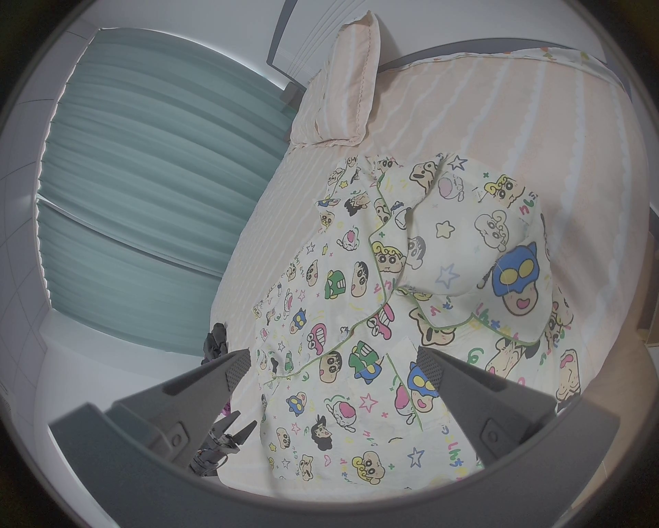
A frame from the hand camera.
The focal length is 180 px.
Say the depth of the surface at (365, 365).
It's 20.3 centimeters away.
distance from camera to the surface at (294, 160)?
Depth: 78.7 centimeters.
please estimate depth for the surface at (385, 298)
Maybe 20.5 centimeters.
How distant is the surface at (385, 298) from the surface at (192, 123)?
Close to 169.1 centimeters.
